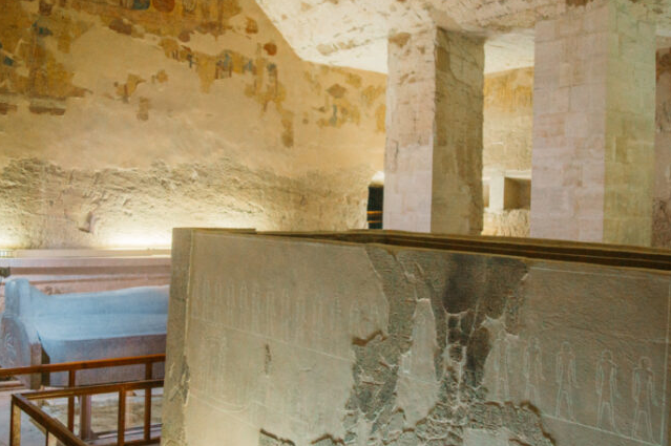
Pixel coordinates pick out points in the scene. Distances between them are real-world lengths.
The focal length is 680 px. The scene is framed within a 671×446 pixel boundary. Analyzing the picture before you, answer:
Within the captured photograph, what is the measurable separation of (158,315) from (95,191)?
84.4 inches

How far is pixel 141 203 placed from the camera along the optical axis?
25.6 ft

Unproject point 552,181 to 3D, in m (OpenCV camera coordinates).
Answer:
(1.86, -0.36, 5.84)

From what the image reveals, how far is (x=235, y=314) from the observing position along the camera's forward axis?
3221 millimetres

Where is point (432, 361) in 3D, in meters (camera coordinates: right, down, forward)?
(0.33, 0.47, 2.33)

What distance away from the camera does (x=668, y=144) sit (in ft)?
24.2

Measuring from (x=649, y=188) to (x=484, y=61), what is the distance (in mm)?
2573

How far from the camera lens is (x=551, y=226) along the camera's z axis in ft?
19.2

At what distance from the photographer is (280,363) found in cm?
293

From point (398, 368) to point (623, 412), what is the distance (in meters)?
0.82

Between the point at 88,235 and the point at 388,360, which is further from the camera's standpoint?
the point at 88,235

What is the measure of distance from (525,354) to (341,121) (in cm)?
766

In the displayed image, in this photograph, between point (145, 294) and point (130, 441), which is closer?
point (130, 441)

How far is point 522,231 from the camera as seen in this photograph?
923 centimetres

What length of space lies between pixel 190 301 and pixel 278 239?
2.75ft

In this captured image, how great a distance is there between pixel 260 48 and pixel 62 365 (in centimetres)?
531

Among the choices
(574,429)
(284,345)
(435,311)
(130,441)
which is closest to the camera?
(574,429)

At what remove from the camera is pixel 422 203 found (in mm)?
6990

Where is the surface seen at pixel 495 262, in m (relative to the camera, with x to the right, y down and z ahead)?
(0.50, 0.12, 2.15)

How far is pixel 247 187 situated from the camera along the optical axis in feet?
28.4

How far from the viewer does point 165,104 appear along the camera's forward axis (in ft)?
26.1

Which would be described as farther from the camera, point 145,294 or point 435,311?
point 145,294

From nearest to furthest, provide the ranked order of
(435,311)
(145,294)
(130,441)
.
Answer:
(435,311), (130,441), (145,294)
